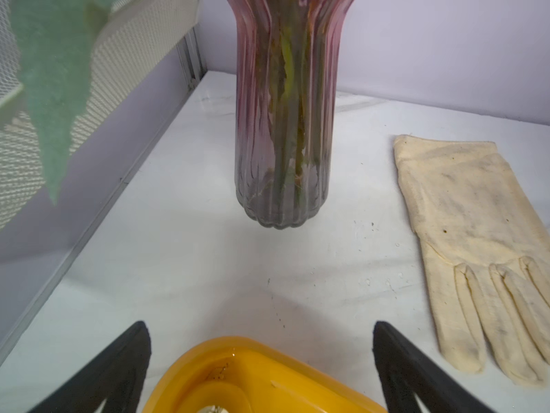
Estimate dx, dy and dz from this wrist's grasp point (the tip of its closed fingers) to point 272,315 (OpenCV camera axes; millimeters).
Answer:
(2, 45, 118)

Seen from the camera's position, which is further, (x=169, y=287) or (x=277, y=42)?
(x=169, y=287)

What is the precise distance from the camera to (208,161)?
306 millimetres

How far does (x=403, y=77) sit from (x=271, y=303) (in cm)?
38.1

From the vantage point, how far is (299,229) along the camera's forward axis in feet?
0.849

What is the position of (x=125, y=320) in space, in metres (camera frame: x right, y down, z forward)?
(-0.139, 0.099, 0.210)

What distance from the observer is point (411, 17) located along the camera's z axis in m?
0.317

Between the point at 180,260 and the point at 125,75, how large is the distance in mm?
162

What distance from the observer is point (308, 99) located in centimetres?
14.7

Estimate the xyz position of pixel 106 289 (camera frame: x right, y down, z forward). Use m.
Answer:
(-0.168, 0.077, 0.224)

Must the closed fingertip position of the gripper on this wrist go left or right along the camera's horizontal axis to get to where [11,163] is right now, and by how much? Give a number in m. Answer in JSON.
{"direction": "left", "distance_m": 0.102}

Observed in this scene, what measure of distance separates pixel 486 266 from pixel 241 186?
0.816 feet

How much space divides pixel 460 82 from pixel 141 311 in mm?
511

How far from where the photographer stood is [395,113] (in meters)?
0.356

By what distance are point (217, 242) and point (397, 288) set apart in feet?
0.605

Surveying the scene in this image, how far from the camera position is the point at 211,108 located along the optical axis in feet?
1.181

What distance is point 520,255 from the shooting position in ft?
0.786

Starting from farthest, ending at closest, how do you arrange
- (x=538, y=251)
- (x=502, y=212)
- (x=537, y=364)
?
1. (x=502, y=212)
2. (x=538, y=251)
3. (x=537, y=364)

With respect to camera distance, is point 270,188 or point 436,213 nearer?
point 270,188

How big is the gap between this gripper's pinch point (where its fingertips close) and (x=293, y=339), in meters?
0.126

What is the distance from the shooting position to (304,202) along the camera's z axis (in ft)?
0.751

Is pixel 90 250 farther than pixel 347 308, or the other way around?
pixel 90 250

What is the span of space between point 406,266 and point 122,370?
24.5 centimetres

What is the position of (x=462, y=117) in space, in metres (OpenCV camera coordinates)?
(0.276, -0.122, 0.353)

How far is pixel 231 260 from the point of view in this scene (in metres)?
0.240

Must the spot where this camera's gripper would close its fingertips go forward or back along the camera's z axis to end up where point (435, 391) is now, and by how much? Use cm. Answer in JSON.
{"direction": "back", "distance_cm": 3.1}

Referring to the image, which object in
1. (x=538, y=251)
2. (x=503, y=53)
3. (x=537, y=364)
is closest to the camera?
(x=537, y=364)
